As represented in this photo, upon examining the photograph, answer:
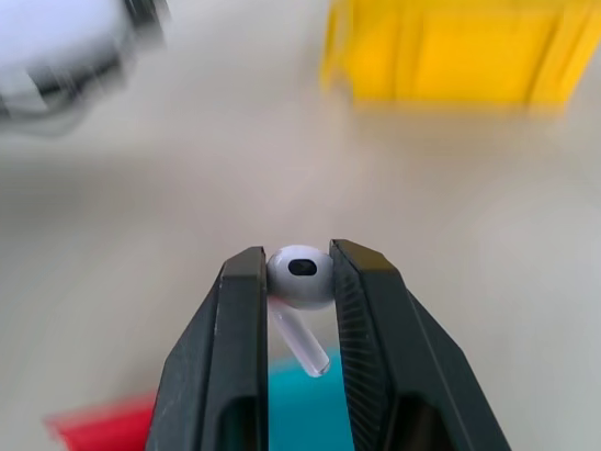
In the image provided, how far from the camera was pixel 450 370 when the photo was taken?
6.4 centimetres

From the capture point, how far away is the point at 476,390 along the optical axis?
6.3cm

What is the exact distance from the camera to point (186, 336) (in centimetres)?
6.8

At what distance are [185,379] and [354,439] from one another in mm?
33

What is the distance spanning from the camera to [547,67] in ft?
0.952

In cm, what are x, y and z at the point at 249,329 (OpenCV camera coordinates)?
(-0.8, 1.6, 6.6)

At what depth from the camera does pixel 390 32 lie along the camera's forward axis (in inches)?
11.01

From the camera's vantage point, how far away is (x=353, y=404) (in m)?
0.074

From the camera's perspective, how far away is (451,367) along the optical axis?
0.210 ft

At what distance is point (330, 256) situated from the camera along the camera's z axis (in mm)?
100

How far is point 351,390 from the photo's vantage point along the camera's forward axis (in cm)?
7.6

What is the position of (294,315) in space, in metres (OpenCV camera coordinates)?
(-0.002, 0.022, 0.108)

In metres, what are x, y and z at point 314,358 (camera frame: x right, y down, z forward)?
(0.004, 0.035, 0.116)
